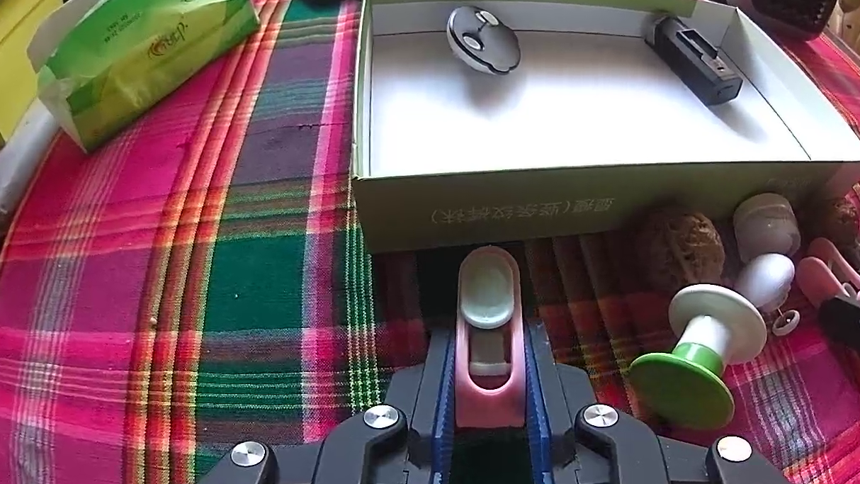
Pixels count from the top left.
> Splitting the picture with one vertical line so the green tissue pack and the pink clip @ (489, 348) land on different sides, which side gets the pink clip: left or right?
right
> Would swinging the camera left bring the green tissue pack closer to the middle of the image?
yes
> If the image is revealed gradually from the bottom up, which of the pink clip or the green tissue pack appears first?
the pink clip
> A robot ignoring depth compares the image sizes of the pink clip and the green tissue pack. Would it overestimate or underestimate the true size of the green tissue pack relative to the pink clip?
underestimate
